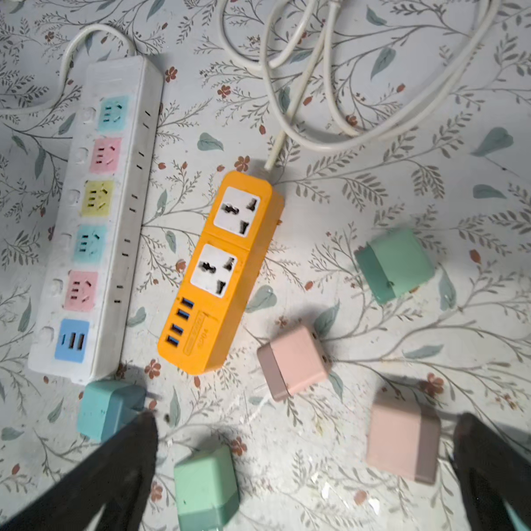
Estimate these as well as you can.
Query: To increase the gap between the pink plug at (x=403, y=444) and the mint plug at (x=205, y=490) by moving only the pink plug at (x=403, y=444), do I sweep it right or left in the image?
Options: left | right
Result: right
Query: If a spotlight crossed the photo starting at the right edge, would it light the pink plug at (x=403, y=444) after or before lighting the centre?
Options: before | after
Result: before
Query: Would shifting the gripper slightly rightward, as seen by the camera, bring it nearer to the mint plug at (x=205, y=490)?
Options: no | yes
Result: no
